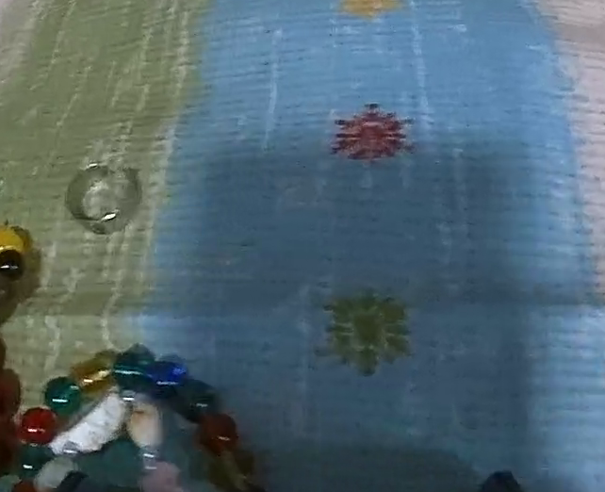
relative depth point (101, 387) wrt point (170, 484) (centimeters): 2.0
dist point (458, 303) to point (501, 301) (centimeters): 1.1
distance camera to point (458, 303) (centimeters): 13.4
dist point (170, 484) to point (146, 447) (centimeters): 1.1
point (519, 301) camera depth (centimeters): 13.2
shallower of point (146, 447) and point (230, 243): point (146, 447)
